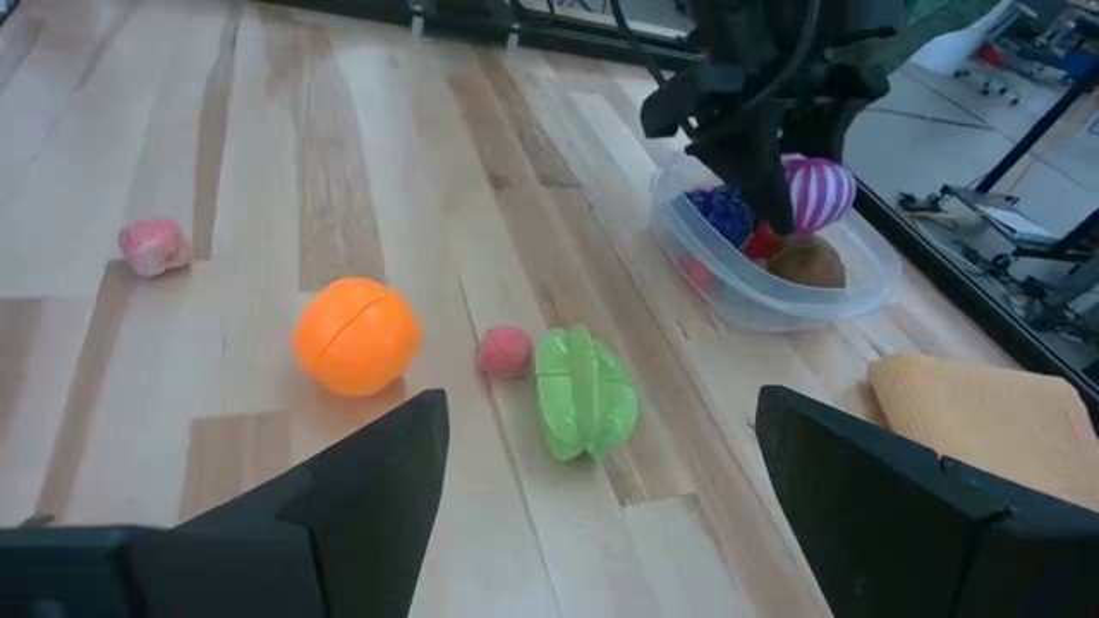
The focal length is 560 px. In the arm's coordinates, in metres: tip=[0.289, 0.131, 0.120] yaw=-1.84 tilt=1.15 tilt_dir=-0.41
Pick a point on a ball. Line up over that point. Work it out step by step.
Ball: pixel (356, 333)
Spot straight below the gripper: below the image
Gap right in the image ≈ -0.065 m
Gap up in the image ≈ 0.092 m
Image right, in the arm's axes = (cos(yaw), sin(yaw)) = (cos(-1.84), sin(-1.84)) = (-0.266, -0.964)
Image up, in the arm's axes = (-sin(yaw), cos(yaw)) = (0.964, -0.266)
Move = gap right · image right + gap up · image up = -0.065 · (-0.266, -0.964) + 0.092 · (0.964, -0.266) = (0.106, 0.038) m
New position = tip + move = (0.289, 0.131) + (0.106, 0.038) = (0.395, 0.169) m
Distance to move = √(0.106² + 0.038²) = 0.113 m
Lined up to begin with (within 0.02 m)? 0.113 ≥ 0.02, so no
